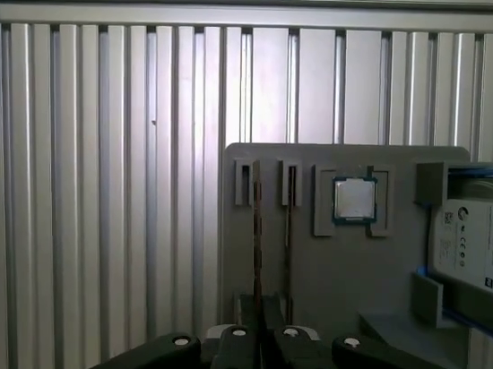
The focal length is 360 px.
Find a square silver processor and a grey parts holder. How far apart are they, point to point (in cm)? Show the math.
Square silver processor: pixel (353, 192), depth: about 28.1 cm
Grey parts holder: pixel (351, 269), depth: about 29.7 cm
Difference in the image plane: about 6.5 cm
Depth difference = 29.7 - 28.1 = 1.6 cm
Straight-line distance = sqrt(difference in the image plane^2 + depth difference^2) = sqrt(6.5^2 + 1.6^2) = 6.7 cm
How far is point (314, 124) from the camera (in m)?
0.297
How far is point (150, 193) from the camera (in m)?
0.299
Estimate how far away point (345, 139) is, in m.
0.297
